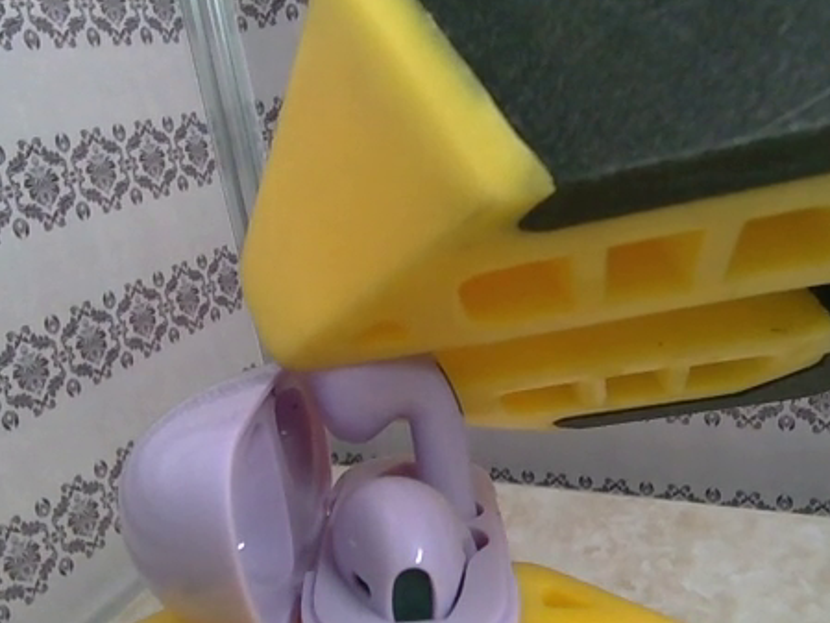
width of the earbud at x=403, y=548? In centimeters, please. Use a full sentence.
The real width of the earbud at x=403, y=548 is roughly 1.3 centimeters.

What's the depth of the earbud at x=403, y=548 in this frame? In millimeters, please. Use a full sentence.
The earbud at x=403, y=548 appears at a camera distance of 62 millimeters.

